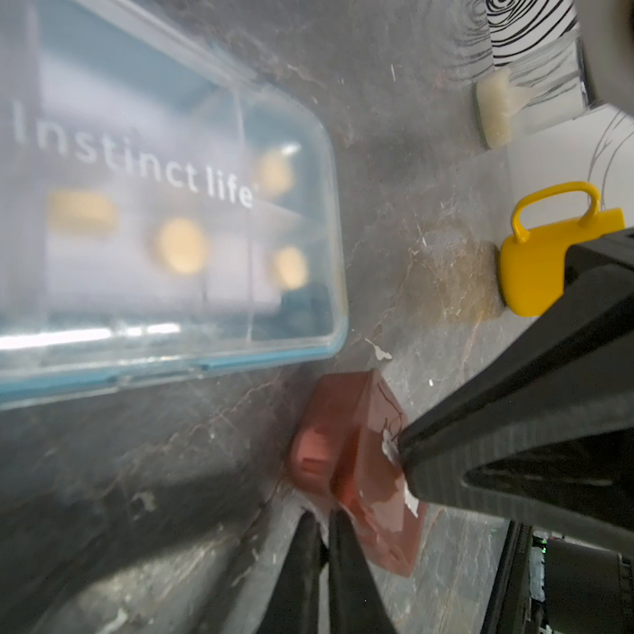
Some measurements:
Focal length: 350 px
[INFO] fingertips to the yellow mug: 31.9 cm
